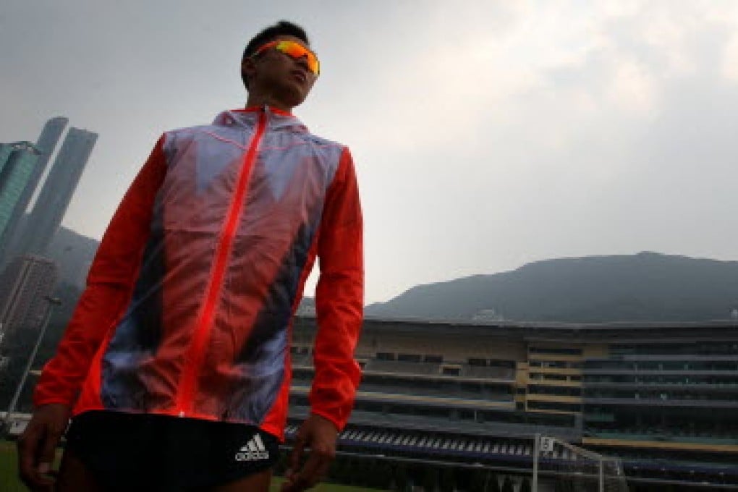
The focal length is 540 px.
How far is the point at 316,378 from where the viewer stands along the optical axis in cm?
159

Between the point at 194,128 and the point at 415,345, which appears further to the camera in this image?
the point at 415,345

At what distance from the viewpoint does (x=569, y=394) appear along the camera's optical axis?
164ft

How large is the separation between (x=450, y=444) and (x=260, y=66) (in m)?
49.4

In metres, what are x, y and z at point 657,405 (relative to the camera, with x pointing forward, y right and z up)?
(47.78, 25.54, -14.13)

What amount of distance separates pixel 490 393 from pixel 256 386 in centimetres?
5279

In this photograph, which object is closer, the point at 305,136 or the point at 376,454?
the point at 305,136

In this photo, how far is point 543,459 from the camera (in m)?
25.6

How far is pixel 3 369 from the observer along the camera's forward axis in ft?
215

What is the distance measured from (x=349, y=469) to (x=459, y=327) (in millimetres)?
20769

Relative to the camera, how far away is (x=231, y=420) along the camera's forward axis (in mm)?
1466

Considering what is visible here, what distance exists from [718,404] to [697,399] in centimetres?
182

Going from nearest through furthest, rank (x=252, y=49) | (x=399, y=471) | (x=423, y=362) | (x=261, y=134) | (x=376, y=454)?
(x=261, y=134) < (x=252, y=49) < (x=399, y=471) < (x=376, y=454) < (x=423, y=362)

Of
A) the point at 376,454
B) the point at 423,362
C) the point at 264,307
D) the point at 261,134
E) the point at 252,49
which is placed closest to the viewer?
the point at 264,307

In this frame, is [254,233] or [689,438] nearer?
[254,233]

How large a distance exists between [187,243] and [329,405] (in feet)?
2.14

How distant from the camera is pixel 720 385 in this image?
4616cm

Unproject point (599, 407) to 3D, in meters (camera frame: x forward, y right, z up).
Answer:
(49.44, 21.12, -14.82)

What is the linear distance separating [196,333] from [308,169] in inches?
27.4

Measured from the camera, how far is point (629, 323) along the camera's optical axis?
4962cm

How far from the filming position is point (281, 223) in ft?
5.65

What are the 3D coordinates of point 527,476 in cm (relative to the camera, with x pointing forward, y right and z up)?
(4397, 1295, -1878)

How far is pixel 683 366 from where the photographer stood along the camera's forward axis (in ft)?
159
